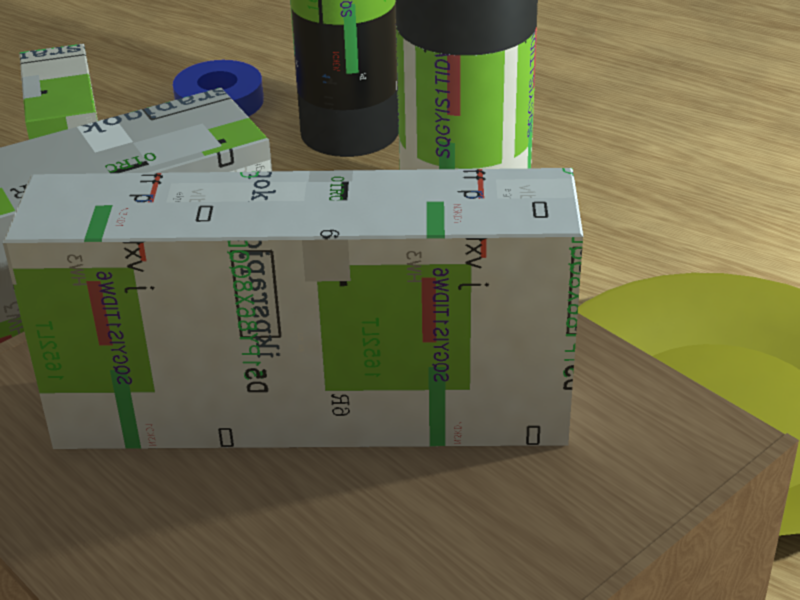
What's the z-distance of the box at (301,307) from the camera?
(A) 74.6 cm
(B) 45.5 cm
(C) 27.7 cm
Answer: B
What's the z-distance of the spot at (223,78) from the camera?
(A) 62.8 cm
(B) 110.5 cm
Answer: B
What's the z-distance of the spot at (85,542) from the camera?
(A) 30.0 cm
(B) 46.1 cm
(C) 19.6 cm
(D) 70.7 cm
Answer: B
What's the z-distance of the spot at (310,94) from the camera?
(A) 218.1 cm
(B) 100.9 cm
Answer: B
What's the z-distance of the spot at (334,131) from the camera?
(A) 72.5 cm
(B) 36.8 cm
(C) 51.7 cm
(D) 101.8 cm
Answer: D
